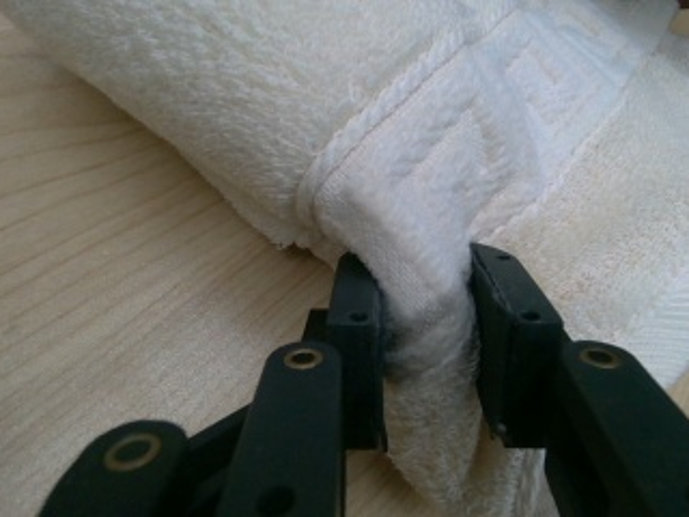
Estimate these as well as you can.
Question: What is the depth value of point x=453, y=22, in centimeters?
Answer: Estimated at 10.2 centimeters.

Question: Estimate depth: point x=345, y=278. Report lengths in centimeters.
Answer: Looks like 8.8 centimeters.

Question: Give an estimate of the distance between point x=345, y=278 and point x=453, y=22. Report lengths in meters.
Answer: My estimate is 0.063 meters.

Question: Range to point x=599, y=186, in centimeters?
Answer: Depth: 12.6 centimeters.

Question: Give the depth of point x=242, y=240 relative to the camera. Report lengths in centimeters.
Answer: Its depth is about 12.4 centimeters.

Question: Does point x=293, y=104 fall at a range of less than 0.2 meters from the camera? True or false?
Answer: True

